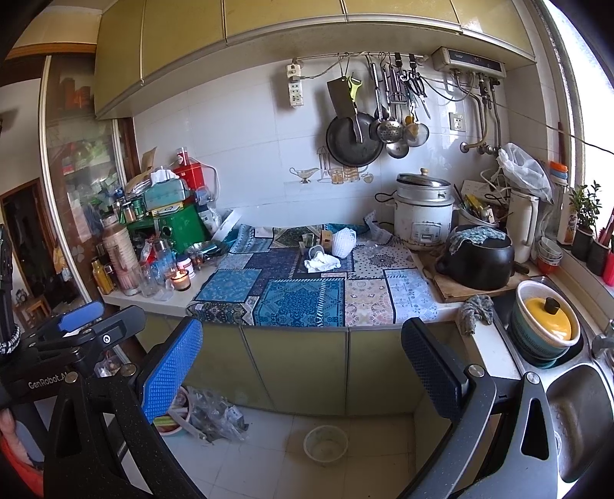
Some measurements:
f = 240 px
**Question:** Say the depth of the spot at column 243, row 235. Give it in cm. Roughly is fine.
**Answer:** 107

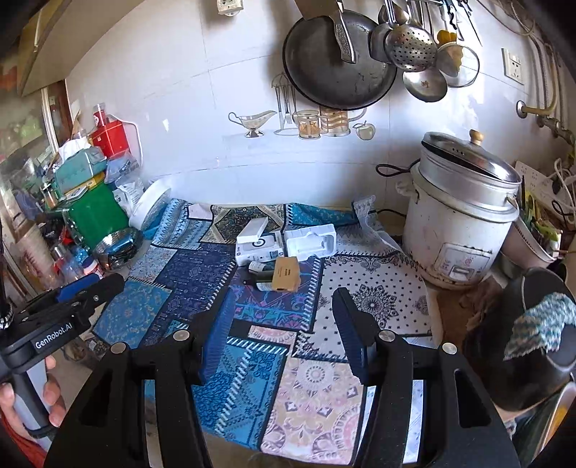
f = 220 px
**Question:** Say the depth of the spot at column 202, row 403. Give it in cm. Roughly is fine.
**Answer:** 27

